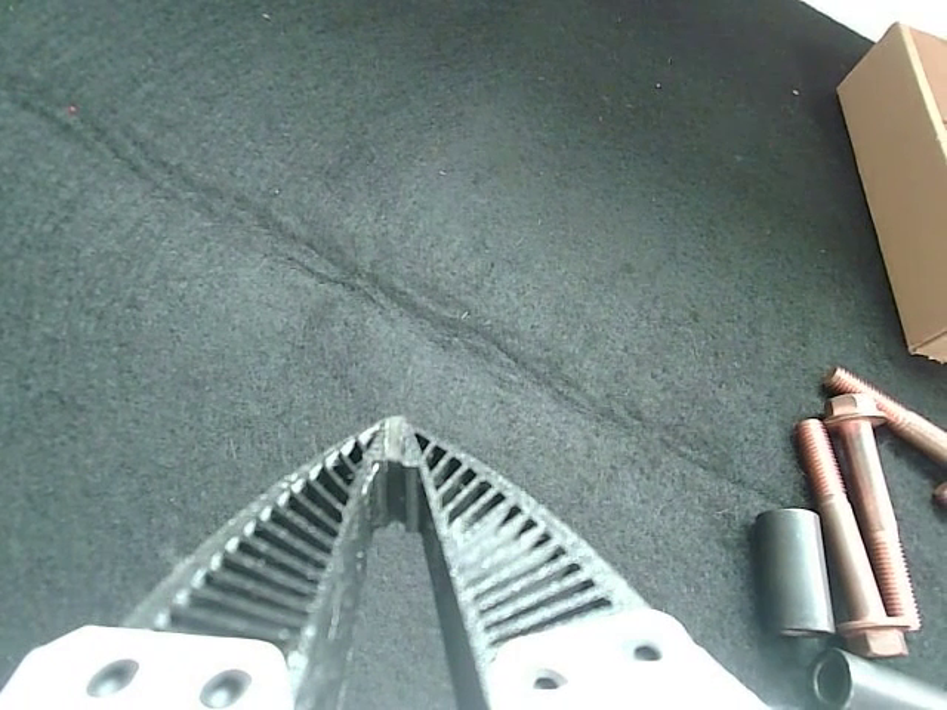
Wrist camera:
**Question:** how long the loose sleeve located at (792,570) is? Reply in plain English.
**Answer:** It's 1.4 inches long.

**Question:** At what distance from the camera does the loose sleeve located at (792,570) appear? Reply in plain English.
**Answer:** Looks like 7.5 inches.

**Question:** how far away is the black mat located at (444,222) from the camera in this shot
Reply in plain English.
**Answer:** That's 8.8 inches.

